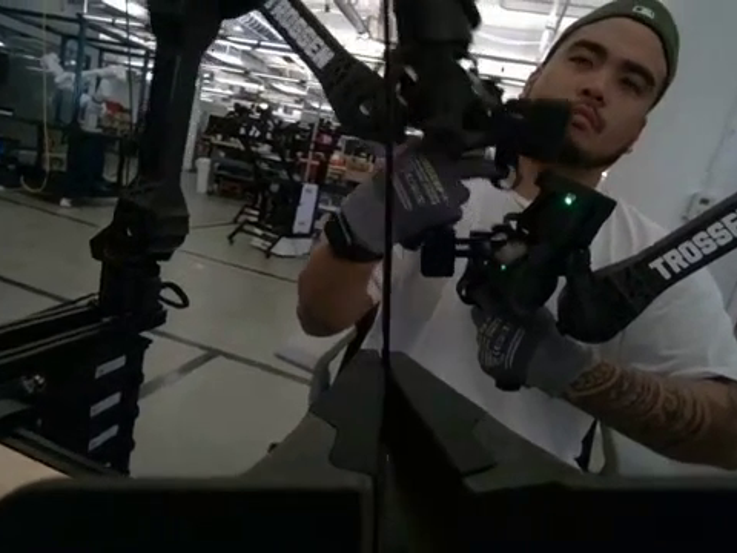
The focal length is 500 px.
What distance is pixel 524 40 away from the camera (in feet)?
14.314

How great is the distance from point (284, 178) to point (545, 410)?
5309 mm

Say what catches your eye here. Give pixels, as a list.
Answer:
- thin black plastic ziptie [389, 231]

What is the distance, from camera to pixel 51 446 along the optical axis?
351 mm

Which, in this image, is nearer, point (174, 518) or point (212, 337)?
point (174, 518)

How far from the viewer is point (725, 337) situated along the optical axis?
0.658m

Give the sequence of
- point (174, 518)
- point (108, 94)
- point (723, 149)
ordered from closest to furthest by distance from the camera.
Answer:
point (174, 518), point (723, 149), point (108, 94)

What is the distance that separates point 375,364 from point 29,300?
321.3 centimetres

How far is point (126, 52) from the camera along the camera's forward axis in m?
4.561

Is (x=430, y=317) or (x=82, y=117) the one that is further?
(x=82, y=117)

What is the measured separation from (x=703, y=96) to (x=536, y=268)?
117.38 inches

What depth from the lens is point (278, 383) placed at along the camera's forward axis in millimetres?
2617

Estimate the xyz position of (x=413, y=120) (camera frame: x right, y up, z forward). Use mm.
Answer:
(42, 148, 476)

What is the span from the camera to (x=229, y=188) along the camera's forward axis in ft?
18.492

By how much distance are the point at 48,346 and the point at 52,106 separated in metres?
5.337

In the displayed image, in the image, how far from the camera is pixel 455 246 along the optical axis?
22.25 inches

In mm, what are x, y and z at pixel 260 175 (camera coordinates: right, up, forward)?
(-1236, 1141, 5591)

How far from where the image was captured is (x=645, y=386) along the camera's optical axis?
1.932 feet
